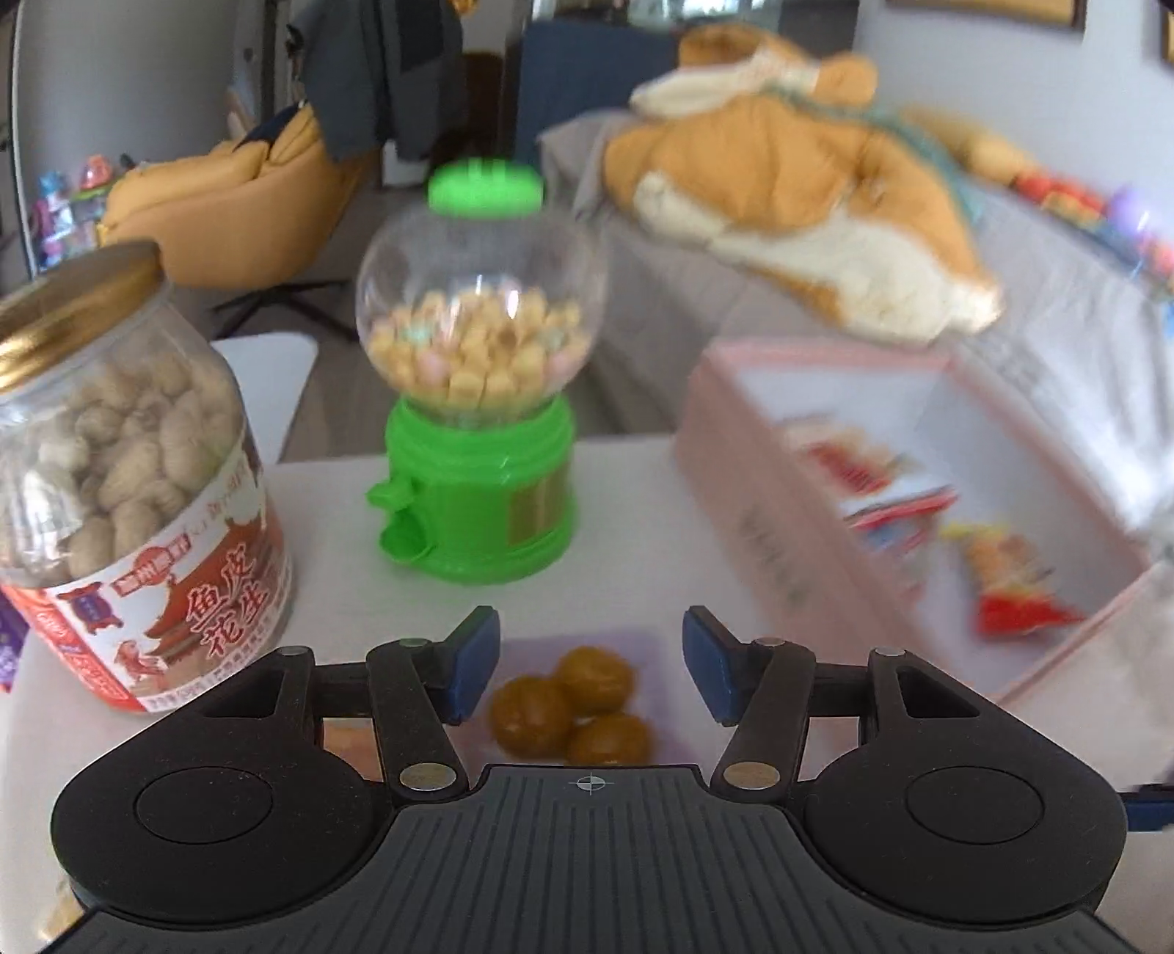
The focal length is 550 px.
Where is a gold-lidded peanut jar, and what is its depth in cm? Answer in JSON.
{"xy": [125, 478], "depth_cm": 10.9}
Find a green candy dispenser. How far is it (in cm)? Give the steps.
Position in the image: (478, 470)
Opposite edges: (369, 357), (568, 383)
Apparent size = sqrt((568 - 369)^2 + (383 - 357)^2) = 201 px
Physical size: about 6.7 cm
Depth = focal length * physical size / apparent size = 550 * 6.7 / 201 = 18.3 cm
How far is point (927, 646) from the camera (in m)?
0.129
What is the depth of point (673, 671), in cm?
19.1
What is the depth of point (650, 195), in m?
0.841
